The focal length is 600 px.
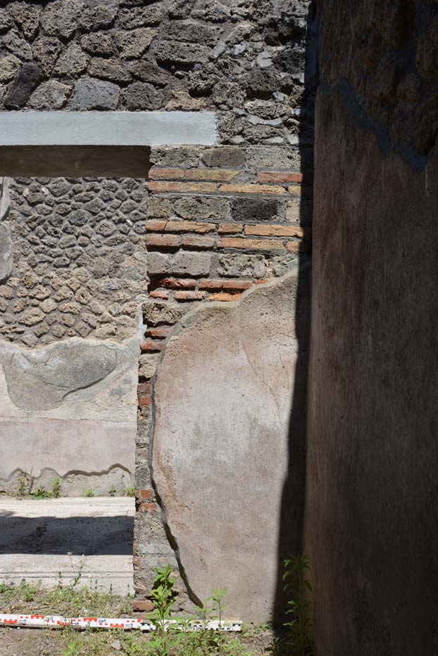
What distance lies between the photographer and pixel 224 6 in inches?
125

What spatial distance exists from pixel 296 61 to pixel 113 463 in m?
4.60

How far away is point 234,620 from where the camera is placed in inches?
111

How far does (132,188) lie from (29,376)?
2383 millimetres

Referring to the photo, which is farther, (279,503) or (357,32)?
(279,503)

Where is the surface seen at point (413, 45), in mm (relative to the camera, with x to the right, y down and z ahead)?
(502, -730, 1554)

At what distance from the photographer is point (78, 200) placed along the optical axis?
22.2 ft

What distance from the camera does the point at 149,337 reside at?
300cm

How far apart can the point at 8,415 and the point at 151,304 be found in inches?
161

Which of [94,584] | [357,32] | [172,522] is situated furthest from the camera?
[94,584]

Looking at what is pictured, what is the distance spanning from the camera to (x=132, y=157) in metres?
3.29

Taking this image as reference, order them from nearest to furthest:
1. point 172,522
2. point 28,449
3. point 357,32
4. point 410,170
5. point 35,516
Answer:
point 410,170, point 357,32, point 172,522, point 35,516, point 28,449

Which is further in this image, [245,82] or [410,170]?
[245,82]

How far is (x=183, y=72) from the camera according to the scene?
316 centimetres

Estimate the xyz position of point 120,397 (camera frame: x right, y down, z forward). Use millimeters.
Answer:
(-1074, 754, 6528)

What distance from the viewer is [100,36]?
10.5ft

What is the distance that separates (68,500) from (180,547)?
3633mm

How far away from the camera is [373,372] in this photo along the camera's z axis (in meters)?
1.70

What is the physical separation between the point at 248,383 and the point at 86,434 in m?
3.90

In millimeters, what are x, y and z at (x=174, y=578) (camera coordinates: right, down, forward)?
(-212, 1184, 2834)

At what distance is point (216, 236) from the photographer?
3050 millimetres

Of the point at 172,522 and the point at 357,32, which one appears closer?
the point at 357,32

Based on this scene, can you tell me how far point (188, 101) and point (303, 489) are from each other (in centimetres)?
206
